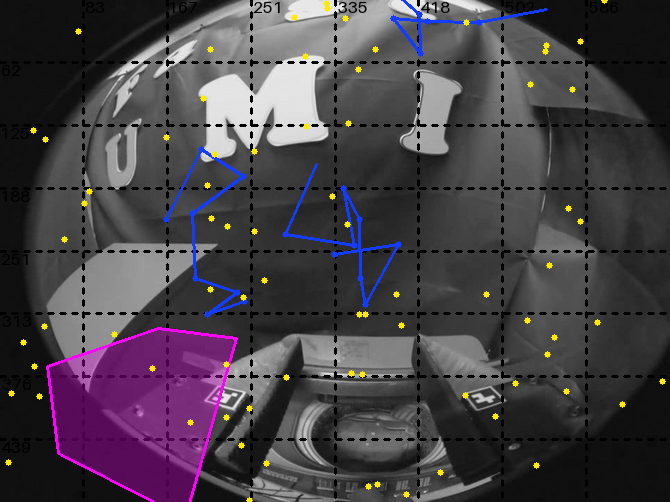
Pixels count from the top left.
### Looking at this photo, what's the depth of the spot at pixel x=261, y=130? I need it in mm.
Approximately 458 mm.

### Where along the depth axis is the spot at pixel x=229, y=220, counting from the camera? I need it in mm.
Approximately 609 mm.

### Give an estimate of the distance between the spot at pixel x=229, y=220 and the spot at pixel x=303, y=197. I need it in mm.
Approximately 243 mm.

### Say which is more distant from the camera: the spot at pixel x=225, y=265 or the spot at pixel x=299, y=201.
The spot at pixel x=225, y=265.

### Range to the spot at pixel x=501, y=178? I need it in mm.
Approximately 432 mm.

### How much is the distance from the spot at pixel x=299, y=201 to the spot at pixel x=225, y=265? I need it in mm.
Approximately 377 mm.

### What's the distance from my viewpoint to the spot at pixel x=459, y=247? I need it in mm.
Approximately 571 mm.

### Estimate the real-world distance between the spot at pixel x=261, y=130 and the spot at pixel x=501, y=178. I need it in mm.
Approximately 626 mm.

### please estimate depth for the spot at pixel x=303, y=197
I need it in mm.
Approximately 561 mm.

